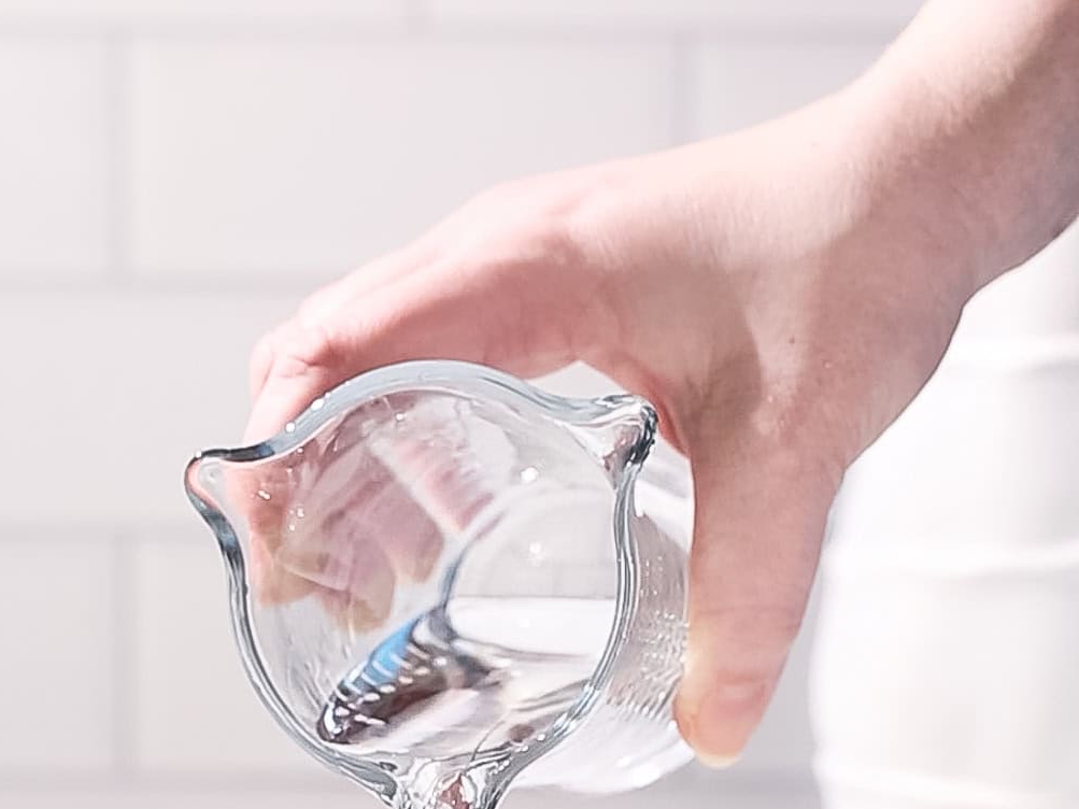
If I'm looking through this camera, how far away is the glass measuring cup?
(A) 96 cm
(B) 59 cm
(B)

Am I right that the glass measuring cup is wider than 3 cm?
(A) No
(B) Yes
(B)

